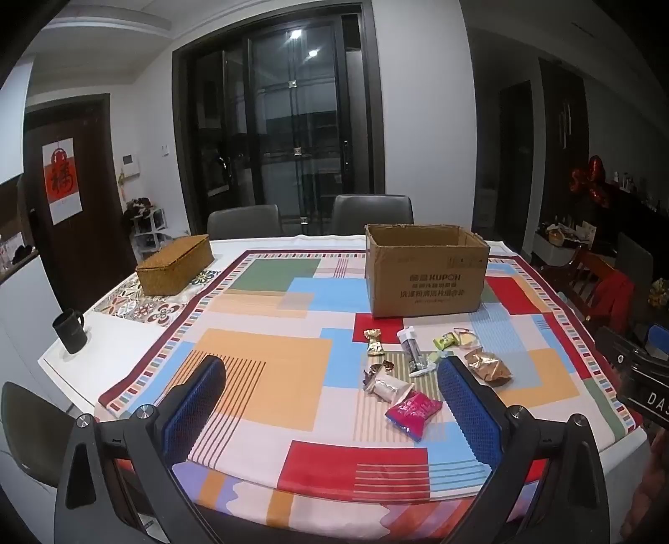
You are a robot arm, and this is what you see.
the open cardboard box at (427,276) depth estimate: 45.4cm
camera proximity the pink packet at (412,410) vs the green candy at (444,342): The pink packet
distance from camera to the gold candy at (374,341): 43.8cm
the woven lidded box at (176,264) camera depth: 64.1cm
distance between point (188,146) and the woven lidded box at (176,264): 161.8cm
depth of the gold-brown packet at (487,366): 32.9cm
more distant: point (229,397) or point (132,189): Point (132,189)
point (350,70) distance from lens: 124.7cm
